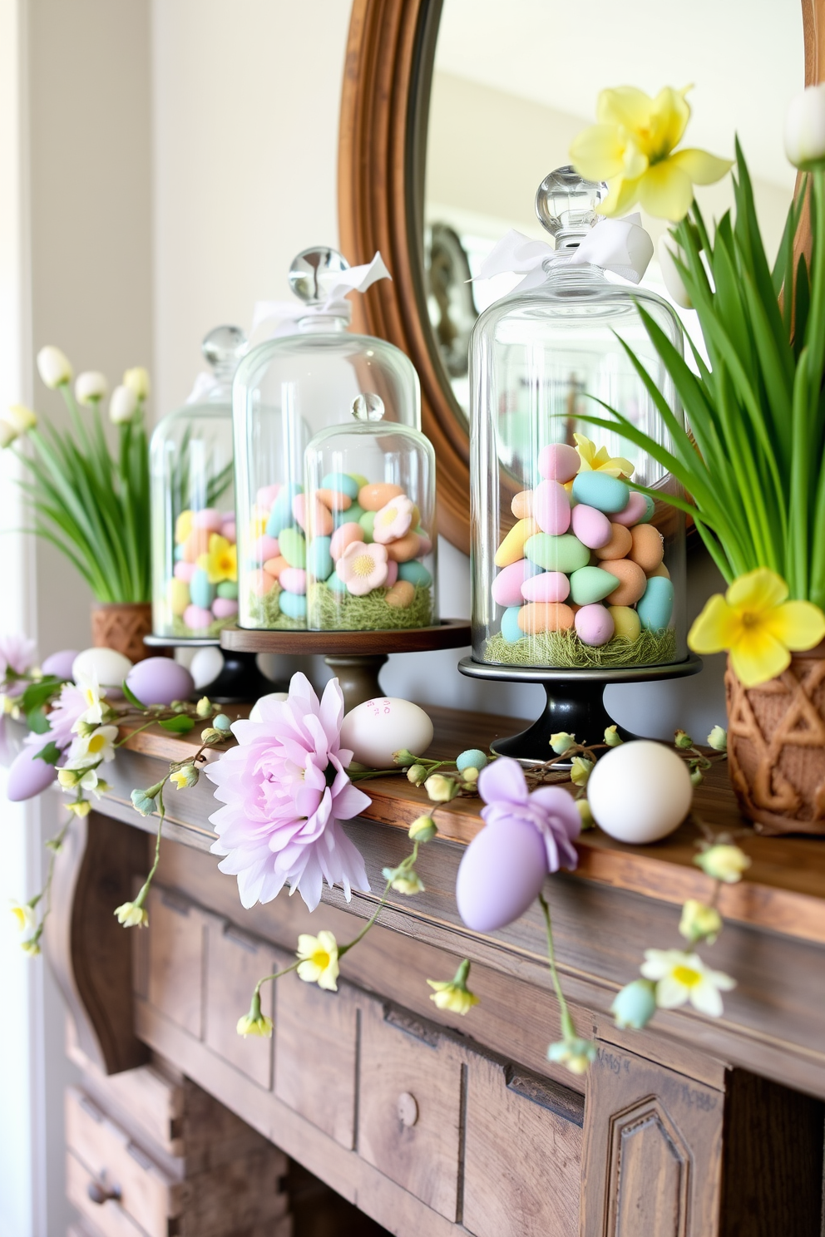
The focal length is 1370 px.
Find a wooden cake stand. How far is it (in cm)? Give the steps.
Location: (352, 651)
Opposite edges: (223, 648), (467, 643)
Size in the image = √((467 − 223)² + (648 − 643)²) = 244 px
Real size ≈ 17.3 cm
Depth = focal length × real size / size in the image = 1370 × 17.3 / 244 = 97.1 cm
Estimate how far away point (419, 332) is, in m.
1.191
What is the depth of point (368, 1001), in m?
1.039
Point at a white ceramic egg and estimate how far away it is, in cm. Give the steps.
Location: (639, 792)
Opposite edges: (600, 825), (678, 757)
Size in the image = √((678 − 600)² + (825 − 757)²) = 103 px
Real size ≈ 5.2 cm
Depth = focal length × real size / size in the image = 1370 × 5.2 / 103 = 69.2 cm
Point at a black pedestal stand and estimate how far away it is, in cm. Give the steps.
Location: (568, 700)
Opposite edges: (496, 740), (699, 668)
Size in the image = √((699 − 496)² + (740 − 668)²) = 215 px
Real size ≈ 13.5 cm
Depth = focal length × real size / size in the image = 1370 × 13.5 / 215 = 86.0 cm
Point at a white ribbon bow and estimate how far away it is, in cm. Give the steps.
Location: (591, 250)
Opposite edges: (481, 265), (652, 243)
Size in the image = √((652 − 481)² + (265 − 243)²) = 172 px
Real size ≈ 10.9 cm
Depth = focal length × real size / size in the image = 1370 × 10.9 / 172 = 86.8 cm
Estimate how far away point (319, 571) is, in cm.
99.3
